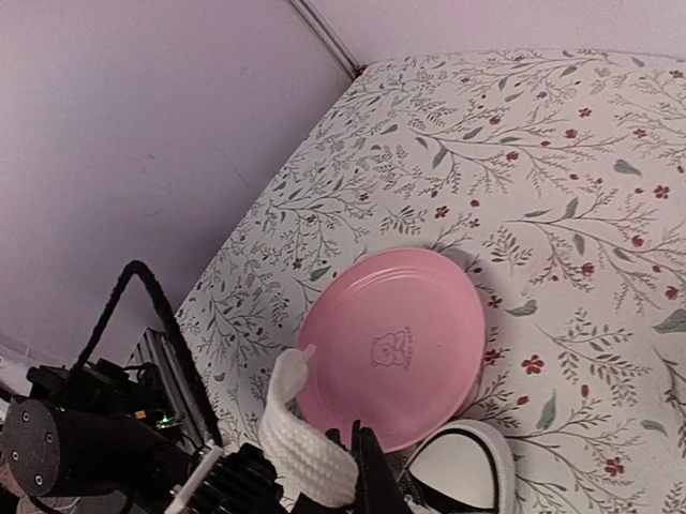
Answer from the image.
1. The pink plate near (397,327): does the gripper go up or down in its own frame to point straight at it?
The gripper should go down.
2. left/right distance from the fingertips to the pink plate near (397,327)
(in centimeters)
It comes to 5.0 cm right.
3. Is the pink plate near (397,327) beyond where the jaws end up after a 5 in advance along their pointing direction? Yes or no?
Yes.
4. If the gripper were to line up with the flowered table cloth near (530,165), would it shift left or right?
Right for the flowered table cloth near (530,165).
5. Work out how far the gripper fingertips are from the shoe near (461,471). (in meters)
It's 0.165 m.
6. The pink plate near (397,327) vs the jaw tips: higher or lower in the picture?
In the picture, the pink plate near (397,327) appears higher than the jaw tips.
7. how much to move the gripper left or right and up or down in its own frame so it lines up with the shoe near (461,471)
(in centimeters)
Go 7.7 cm right and 13.2 cm down.
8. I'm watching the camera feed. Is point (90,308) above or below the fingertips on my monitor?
In the image, point (90,308) is above the fingertips.
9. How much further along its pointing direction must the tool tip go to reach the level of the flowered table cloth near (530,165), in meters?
I'd say 0.295 m.
